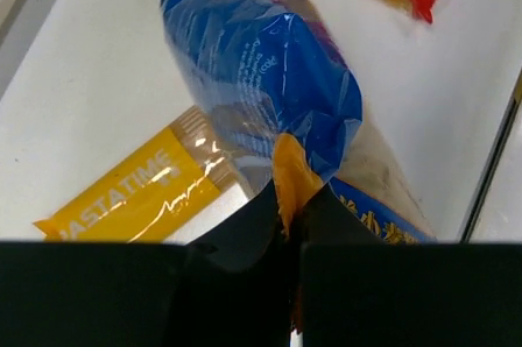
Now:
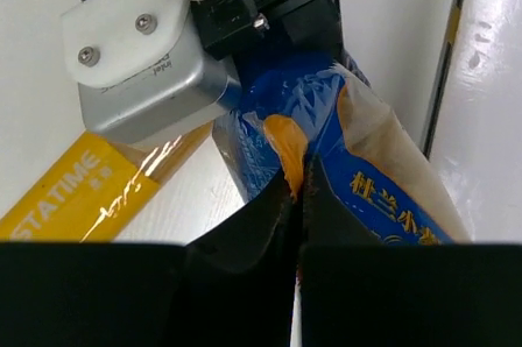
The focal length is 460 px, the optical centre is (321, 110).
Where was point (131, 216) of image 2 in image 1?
[190, 216]
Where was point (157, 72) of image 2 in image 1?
moved
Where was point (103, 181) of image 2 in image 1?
[170, 178]
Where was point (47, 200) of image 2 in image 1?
[117, 189]
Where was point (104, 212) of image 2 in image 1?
[166, 206]
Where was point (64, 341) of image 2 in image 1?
on the gripper
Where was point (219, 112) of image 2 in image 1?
moved
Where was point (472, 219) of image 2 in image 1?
hidden
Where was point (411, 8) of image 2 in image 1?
[483, 62]
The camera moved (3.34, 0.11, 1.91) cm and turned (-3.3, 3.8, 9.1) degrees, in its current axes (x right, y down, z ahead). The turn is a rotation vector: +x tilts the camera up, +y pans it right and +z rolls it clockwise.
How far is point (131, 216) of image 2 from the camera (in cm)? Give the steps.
Match in image 1: (190, 216)
Lens distortion: small
Without the rotation = (190, 216) rotated by (3.3, -3.8, -9.1) degrees = (175, 212)
Disparity in x = 175 - 131 = 44 px
Pixels from centre = 175 - 321 = -146 px
Depth = (focal length * move right - pixels from centre * move ahead) / disparity = (460 * 3.34 - (-146) * 1.91) / 44 = (1536.4 - (-278.86)) / 44 = 1815.26 / 44 = 41.3 cm
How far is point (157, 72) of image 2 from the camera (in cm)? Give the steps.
Match in image 1: it moved, so can't triangulate
Depth by eye ~ 12.5 cm
